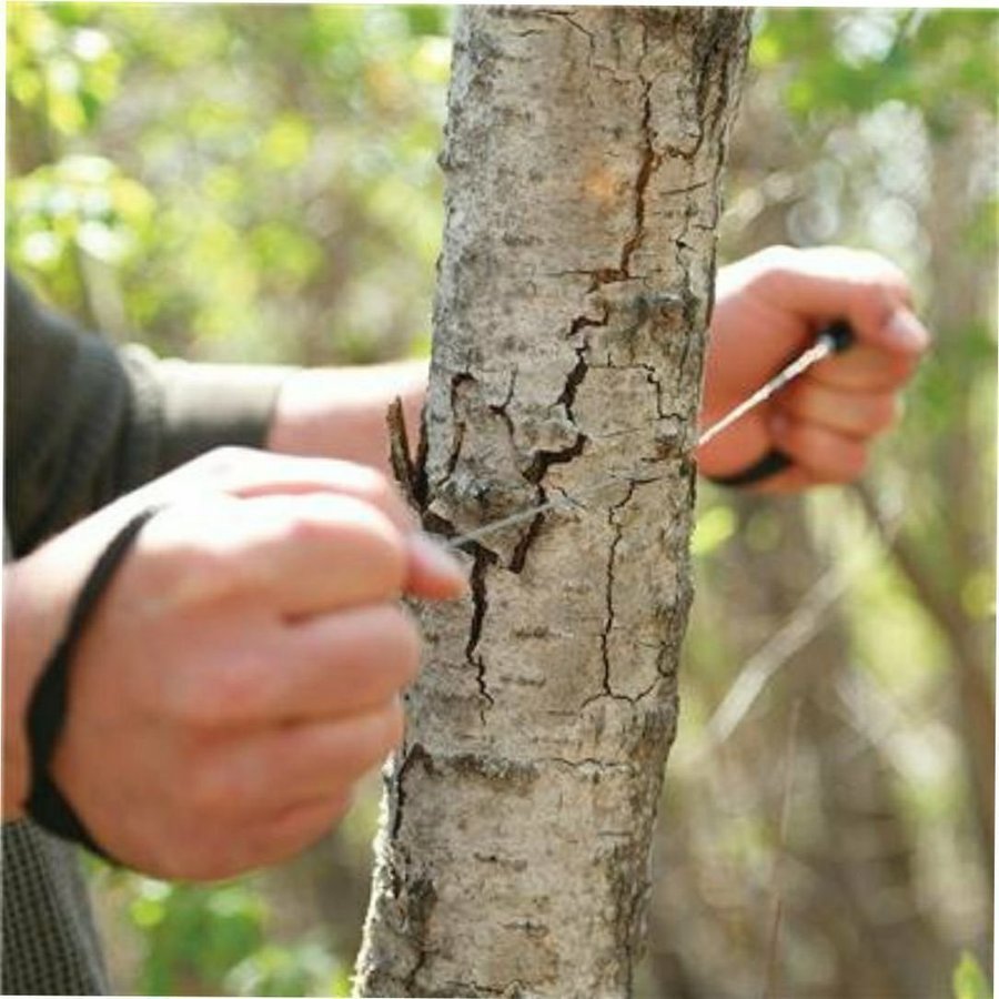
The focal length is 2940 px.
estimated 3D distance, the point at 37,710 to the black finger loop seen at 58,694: 0.009 metres.
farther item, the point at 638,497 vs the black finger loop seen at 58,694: The point at 638,497.
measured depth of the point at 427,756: 1.085 metres.
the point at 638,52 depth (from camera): 1.049 metres.
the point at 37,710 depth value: 0.911 metres.
